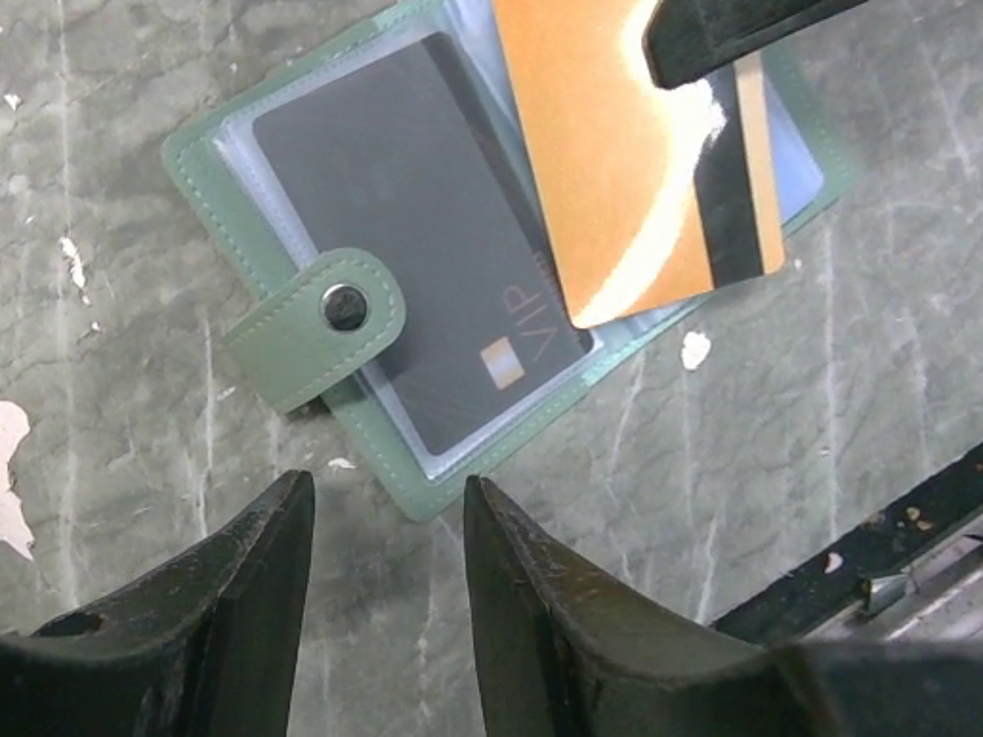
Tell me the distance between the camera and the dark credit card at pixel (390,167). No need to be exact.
17 centimetres.
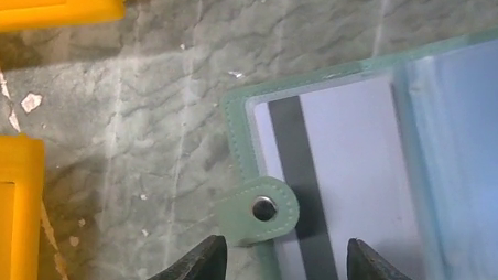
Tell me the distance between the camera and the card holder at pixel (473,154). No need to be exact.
18 centimetres.
